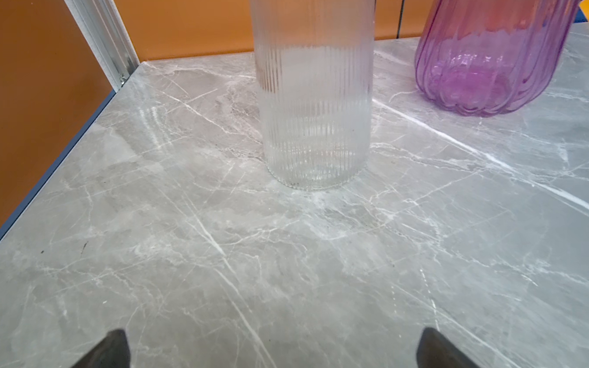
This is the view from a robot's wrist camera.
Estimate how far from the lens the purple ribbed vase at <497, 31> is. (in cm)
22.6

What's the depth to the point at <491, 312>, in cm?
16.7

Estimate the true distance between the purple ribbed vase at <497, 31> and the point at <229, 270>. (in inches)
9.8

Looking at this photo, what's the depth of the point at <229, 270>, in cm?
19.3

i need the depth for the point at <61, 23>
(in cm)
35.5

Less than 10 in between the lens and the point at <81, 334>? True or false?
True.

